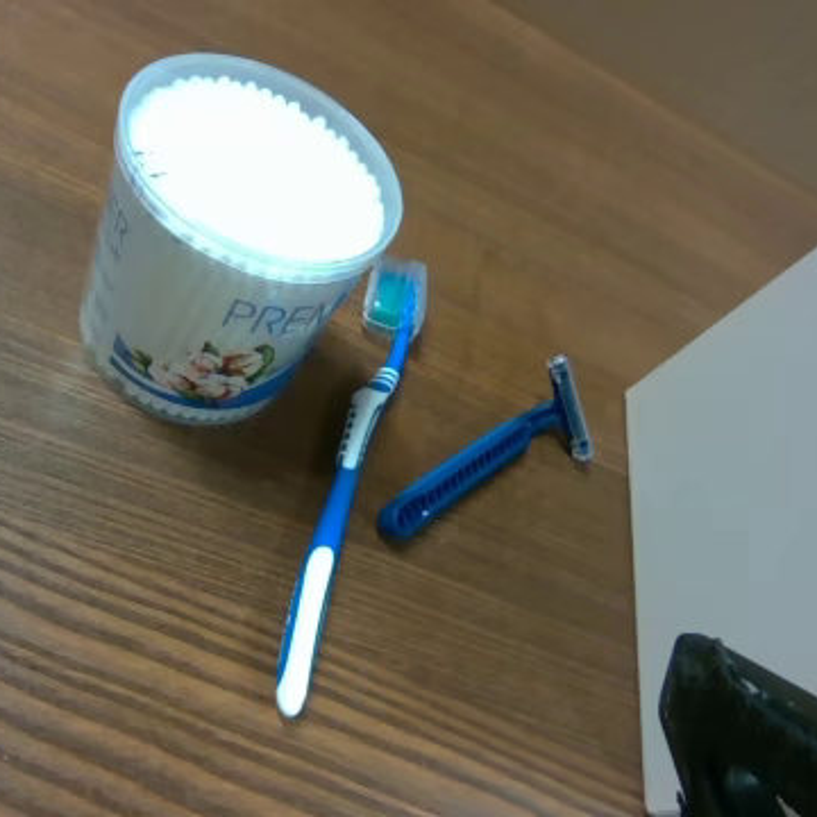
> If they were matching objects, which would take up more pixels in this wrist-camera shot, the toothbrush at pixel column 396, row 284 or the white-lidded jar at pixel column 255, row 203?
the white-lidded jar
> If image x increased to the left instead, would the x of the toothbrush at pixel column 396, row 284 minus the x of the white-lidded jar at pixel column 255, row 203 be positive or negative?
negative
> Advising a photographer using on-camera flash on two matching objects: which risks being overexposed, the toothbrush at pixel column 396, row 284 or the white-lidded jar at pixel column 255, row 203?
the white-lidded jar
